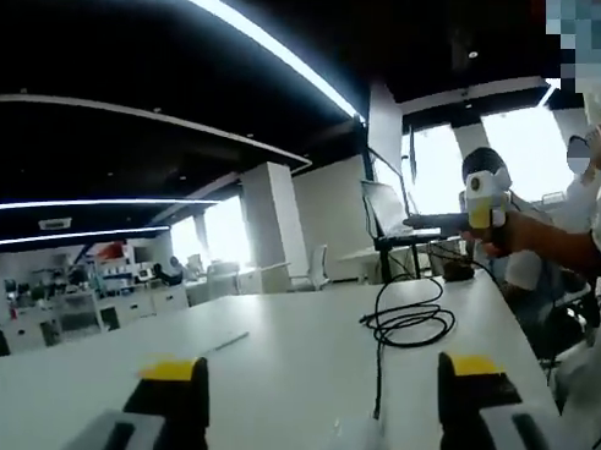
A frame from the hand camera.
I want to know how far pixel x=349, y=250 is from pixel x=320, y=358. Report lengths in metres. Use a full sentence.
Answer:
The vector from pixel x=349, y=250 to pixel x=320, y=358 has a length of 5.21 m.
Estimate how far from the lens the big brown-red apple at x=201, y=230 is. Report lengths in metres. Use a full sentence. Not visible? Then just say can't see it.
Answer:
can't see it
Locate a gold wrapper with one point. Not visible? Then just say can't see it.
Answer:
can't see it
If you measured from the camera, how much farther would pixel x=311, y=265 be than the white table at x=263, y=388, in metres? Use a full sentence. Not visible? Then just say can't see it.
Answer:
Measured from the camera, pixel x=311, y=265 sits behind the white table at x=263, y=388 by 3.10 m.
